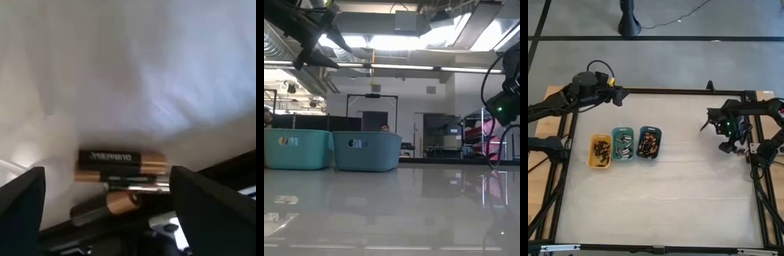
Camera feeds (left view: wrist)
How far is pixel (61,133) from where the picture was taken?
12.3 centimeters.
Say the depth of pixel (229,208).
7.4 centimeters.
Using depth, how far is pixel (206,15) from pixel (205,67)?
2.2 centimeters.
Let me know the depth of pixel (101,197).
17.4 centimeters.
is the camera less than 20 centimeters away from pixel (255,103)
Yes.
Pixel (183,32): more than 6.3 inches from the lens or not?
No.
